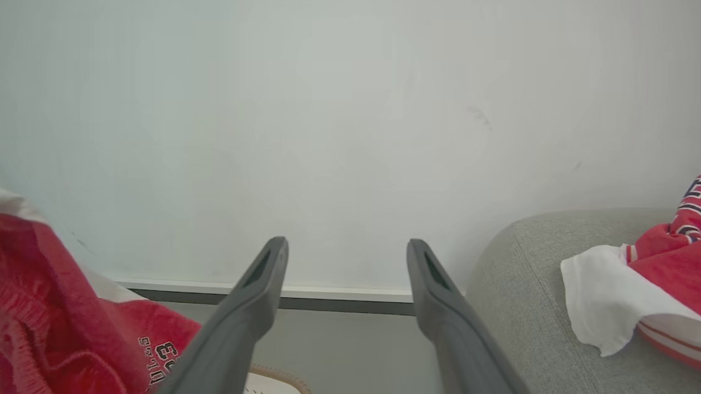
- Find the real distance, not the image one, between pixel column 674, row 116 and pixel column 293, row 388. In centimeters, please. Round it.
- 67 cm.
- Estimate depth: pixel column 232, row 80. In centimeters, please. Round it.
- 50 cm.
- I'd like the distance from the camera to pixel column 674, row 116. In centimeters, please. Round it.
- 42 cm.
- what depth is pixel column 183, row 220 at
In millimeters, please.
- 642 mm.
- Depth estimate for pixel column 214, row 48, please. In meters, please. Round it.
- 0.48 m.
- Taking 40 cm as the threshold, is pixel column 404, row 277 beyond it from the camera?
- Yes.
